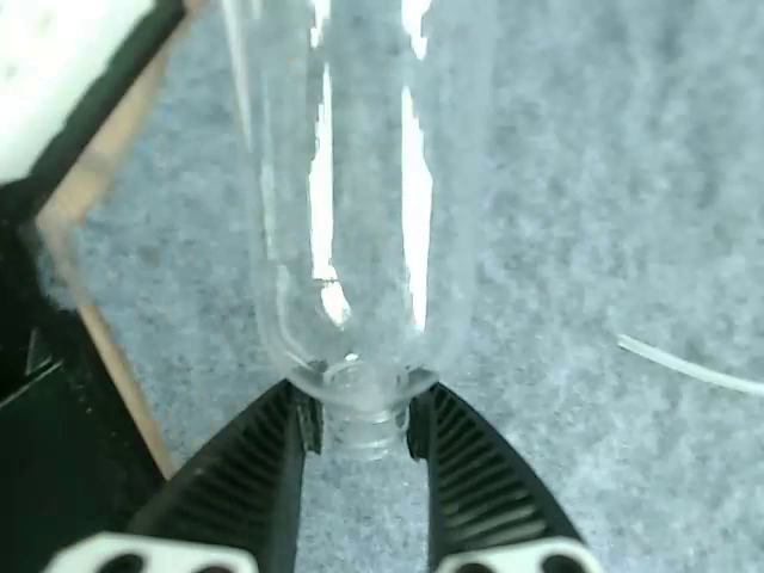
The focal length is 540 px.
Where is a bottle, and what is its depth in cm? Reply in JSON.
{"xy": [362, 94], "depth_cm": 10.8}
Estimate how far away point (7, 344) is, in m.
0.135
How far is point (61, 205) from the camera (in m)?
0.126
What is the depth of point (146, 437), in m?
0.144
